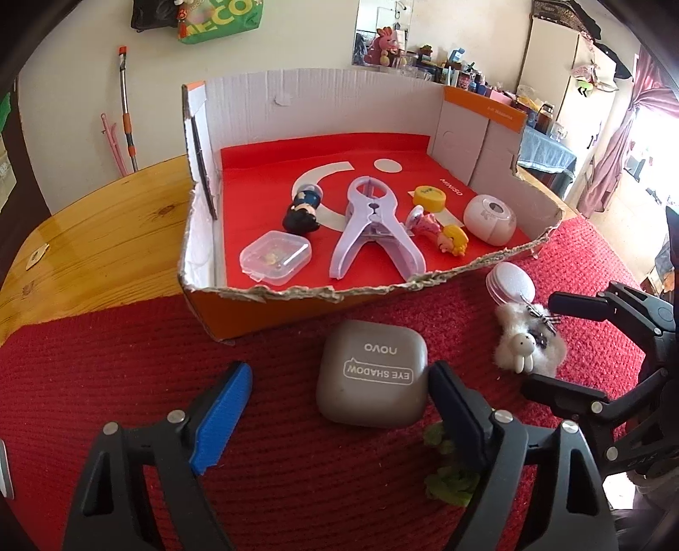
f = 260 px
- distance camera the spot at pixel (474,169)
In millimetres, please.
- ~244mm
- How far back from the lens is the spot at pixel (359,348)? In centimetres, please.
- ~11.1cm
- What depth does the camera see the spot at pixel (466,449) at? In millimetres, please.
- ~65mm
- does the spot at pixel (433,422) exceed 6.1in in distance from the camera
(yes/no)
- No
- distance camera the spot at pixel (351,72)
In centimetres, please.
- ~20.1cm
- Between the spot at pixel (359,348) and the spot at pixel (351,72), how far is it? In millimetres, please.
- ~273mm
